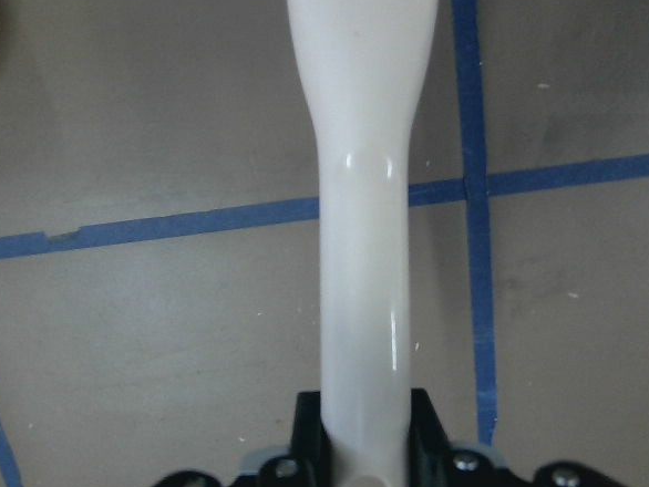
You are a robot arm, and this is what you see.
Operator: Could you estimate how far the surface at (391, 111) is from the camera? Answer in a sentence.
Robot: The surface at (391, 111) sits about 12.4 cm away.
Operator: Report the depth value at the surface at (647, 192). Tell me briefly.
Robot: 22.1 cm, roughly.
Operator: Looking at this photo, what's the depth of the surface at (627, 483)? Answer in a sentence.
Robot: It's about 26.7 cm away.
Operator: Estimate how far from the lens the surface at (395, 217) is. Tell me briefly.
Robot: Roughly 12.8 cm.
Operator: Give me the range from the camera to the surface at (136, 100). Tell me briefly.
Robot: Around 20.9 cm.
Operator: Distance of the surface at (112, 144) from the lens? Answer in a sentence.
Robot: I'd say 21.4 cm.
